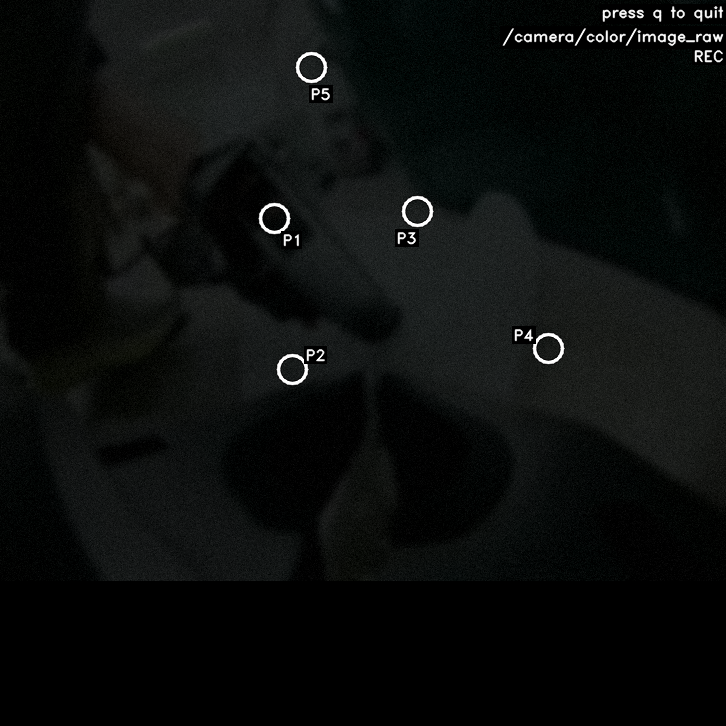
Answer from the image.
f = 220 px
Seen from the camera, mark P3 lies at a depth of 515 mm.
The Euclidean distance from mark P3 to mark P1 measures 465 mm.
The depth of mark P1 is 114 mm.
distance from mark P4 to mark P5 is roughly 1630 mm
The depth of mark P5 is 948 mm.
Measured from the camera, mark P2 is 242 mm away.
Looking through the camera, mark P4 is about 200 mm away.
